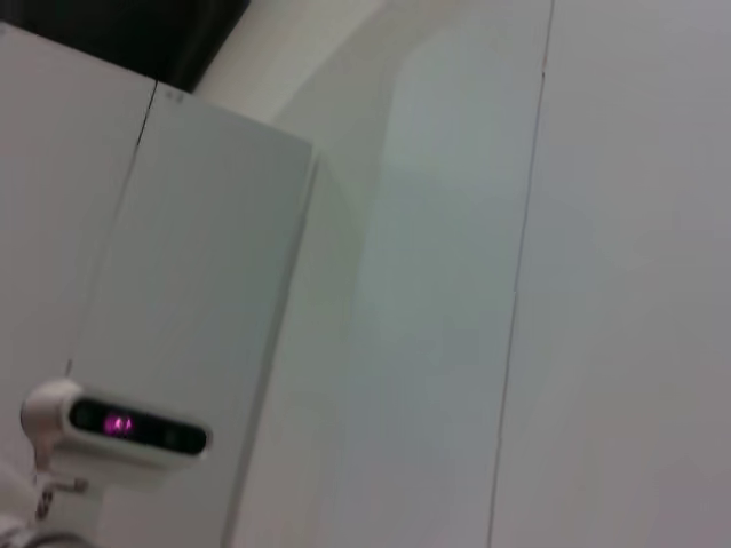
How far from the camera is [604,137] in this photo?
572mm

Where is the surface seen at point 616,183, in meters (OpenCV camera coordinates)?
(0.198, -0.072, 0.549)

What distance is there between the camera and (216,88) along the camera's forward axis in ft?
7.319

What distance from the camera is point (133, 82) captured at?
1152mm

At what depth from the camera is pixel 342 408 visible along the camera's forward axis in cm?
88.3

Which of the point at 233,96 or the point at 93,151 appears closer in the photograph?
the point at 93,151

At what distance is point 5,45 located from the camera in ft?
3.560

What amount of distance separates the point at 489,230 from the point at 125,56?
3.248 m

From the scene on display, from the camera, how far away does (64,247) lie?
1.063 meters

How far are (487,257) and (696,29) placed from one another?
264 millimetres

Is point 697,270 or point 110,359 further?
point 110,359

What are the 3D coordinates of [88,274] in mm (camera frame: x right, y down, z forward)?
(-422, 0, 1070)

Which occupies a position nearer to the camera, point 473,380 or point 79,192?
point 473,380

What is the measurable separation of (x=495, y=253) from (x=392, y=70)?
1.420 ft

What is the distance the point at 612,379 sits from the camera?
1.659 ft

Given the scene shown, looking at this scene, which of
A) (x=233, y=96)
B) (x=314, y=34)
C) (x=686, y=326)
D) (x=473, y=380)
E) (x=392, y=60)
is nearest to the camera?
(x=686, y=326)

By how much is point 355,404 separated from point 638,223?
1.474 feet

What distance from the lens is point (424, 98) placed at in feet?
2.889

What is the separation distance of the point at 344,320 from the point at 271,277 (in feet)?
0.908

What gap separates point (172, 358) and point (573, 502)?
745 millimetres

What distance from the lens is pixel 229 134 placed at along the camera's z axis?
1.196 m

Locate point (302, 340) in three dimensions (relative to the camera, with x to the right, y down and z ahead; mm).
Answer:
(-97, 102, 1065)

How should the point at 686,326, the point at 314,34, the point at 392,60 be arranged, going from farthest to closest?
1. the point at 314,34
2. the point at 392,60
3. the point at 686,326
